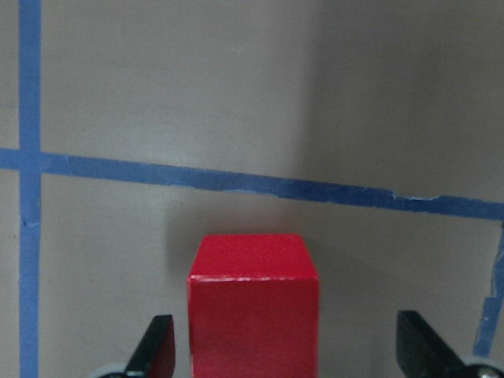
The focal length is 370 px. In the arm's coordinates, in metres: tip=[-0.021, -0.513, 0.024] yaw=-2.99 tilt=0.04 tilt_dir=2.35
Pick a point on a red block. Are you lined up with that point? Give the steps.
Red block: at (253, 283)
Where the gripper would land: (282, 321)
Gap right in the picture ≈ -0.012 m
Gap up in the picture ≈ 0.027 m
Picture right, in the arm's axes = (cos(yaw), sin(yaw)) = (cos(-2.99), sin(-2.99)) = (-0.989, -0.151)
Picture up, in the arm's axes = (-sin(yaw), cos(yaw)) = (0.151, -0.989)
Move = gap right · picture right + gap up · picture up = -0.012 · (-0.989, -0.151) + 0.027 · (0.151, -0.989) = (0.016, -0.025) m
Target = tip + move = (-0.021, -0.513) + (0.016, -0.025) = (-0.005, -0.538) m
Distance to move = √(0.016² + (-0.025)²) = 0.030 m
Lined up (within 0.02 m)? 0.030 ≥ 0.02, so no
